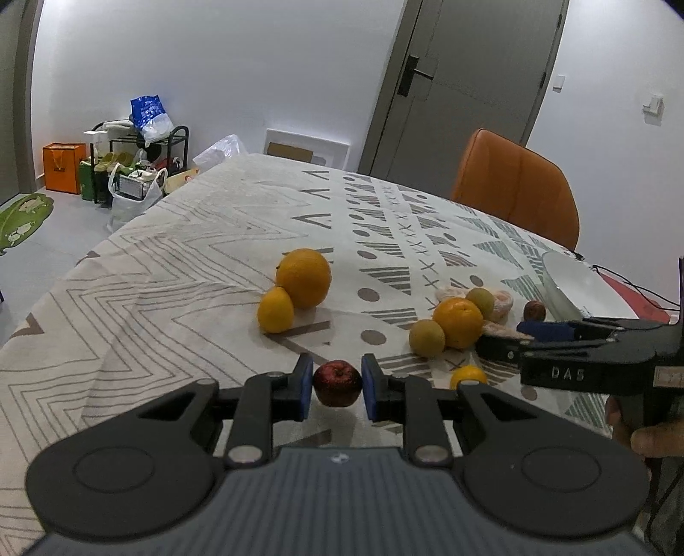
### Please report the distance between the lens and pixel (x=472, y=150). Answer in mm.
681

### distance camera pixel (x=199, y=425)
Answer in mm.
71

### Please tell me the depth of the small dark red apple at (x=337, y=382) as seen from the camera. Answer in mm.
127

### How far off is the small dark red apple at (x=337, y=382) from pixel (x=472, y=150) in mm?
742

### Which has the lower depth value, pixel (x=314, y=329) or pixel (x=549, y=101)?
pixel (x=314, y=329)

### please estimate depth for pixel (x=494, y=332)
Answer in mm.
224

